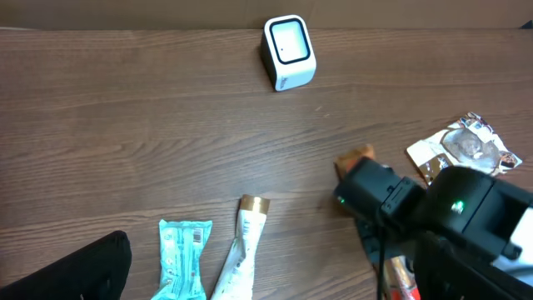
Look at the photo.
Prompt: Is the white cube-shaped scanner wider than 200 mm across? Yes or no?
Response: No

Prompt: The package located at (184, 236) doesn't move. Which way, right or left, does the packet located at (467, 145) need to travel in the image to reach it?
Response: Left

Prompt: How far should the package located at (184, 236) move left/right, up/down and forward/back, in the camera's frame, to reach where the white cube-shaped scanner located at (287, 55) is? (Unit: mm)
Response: Right by 175 mm, up by 326 mm, forward by 91 mm

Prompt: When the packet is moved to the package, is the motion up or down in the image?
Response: Down

